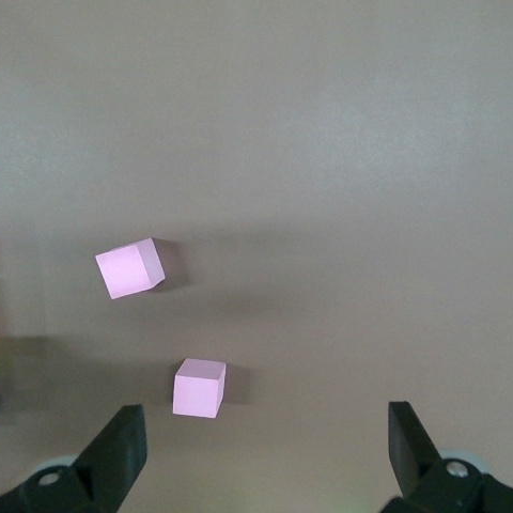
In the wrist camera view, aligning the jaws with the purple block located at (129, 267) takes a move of 8.0 in left and 0.1 in up.
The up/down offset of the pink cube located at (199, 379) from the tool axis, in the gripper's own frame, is 6.2 in down.
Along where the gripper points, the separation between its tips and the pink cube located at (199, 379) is 15.8 in.
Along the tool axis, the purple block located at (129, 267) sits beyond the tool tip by 15.2 in.
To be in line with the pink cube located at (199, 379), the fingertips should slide 4.7 in left.
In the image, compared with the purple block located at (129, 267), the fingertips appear lower.
